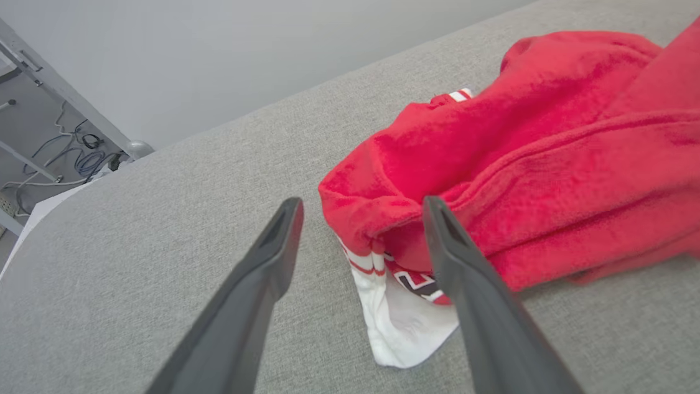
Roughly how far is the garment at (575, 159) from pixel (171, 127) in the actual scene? 64.1 cm.
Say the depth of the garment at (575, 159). 12.4 cm.
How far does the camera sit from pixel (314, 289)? 18.6 cm.
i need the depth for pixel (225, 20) 45.0 cm.
